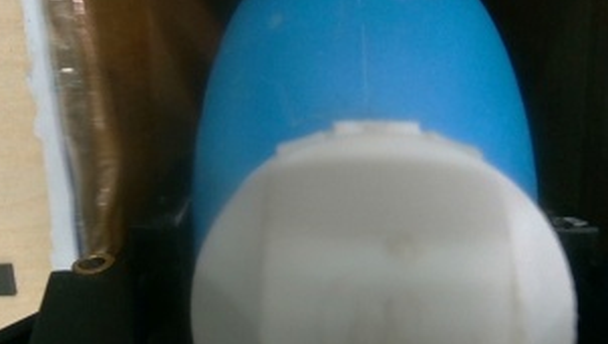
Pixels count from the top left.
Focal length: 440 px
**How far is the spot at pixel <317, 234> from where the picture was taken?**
I'd say 6.1 centimeters.

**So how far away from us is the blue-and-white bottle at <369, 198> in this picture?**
Maybe 6.2 centimeters.

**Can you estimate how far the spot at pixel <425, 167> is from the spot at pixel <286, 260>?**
About 2.4 centimeters, straight-line.

